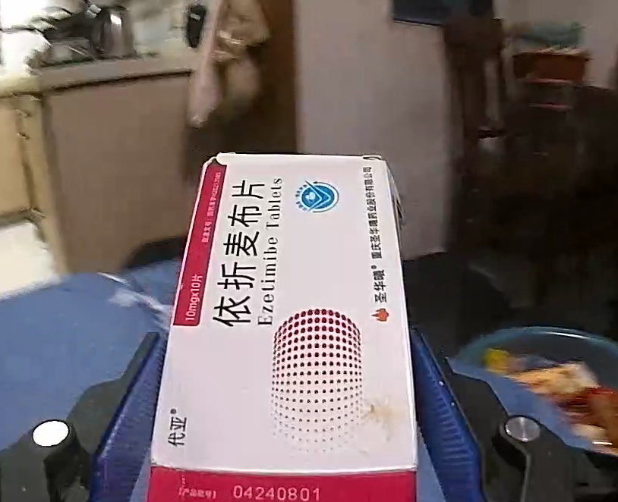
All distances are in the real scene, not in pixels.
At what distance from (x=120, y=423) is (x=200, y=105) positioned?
3.638ft

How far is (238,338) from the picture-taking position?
11.6 cm

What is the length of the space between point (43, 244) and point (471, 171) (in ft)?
6.323

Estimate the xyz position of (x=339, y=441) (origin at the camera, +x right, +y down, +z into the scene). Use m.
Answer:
(0.007, 0.043, 0.100)

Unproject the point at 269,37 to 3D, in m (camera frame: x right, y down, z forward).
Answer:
(-0.094, -0.519, 1.048)

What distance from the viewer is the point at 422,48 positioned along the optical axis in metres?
1.340

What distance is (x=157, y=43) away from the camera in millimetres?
1641

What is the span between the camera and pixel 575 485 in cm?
6.2

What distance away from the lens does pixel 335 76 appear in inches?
45.19

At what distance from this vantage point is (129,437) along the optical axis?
8.7 cm

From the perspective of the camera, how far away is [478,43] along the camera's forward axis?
1462mm

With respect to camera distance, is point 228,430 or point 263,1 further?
point 263,1

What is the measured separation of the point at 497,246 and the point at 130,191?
1410 millimetres

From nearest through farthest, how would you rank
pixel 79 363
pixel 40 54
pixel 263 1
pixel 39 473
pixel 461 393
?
pixel 39 473
pixel 461 393
pixel 79 363
pixel 263 1
pixel 40 54

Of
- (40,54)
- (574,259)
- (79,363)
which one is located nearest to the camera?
(79,363)

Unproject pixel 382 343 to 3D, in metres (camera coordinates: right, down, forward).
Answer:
(0.018, 0.023, 0.113)

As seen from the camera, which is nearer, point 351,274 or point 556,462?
point 556,462

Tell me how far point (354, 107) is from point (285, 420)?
1.208 metres

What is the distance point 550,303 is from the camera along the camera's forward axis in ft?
4.688

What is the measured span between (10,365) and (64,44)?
146.6 cm

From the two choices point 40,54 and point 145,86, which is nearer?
point 145,86

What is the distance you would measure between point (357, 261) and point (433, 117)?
1.462 m

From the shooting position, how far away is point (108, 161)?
113.4 centimetres
